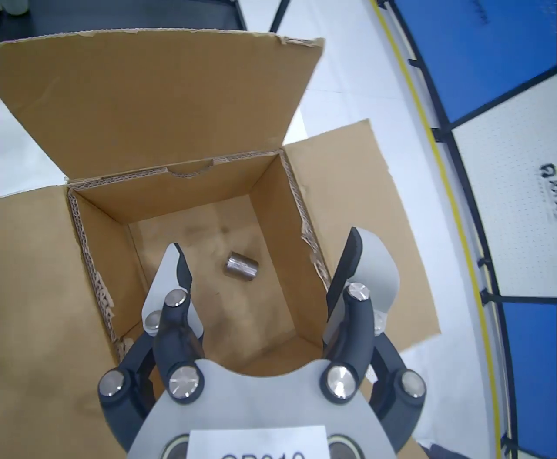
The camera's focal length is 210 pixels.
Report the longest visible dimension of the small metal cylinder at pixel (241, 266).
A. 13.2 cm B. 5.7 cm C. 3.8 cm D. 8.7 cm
B.
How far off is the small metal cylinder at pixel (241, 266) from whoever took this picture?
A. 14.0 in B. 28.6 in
A.
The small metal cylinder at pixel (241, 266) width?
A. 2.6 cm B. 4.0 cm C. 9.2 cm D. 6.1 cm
B.
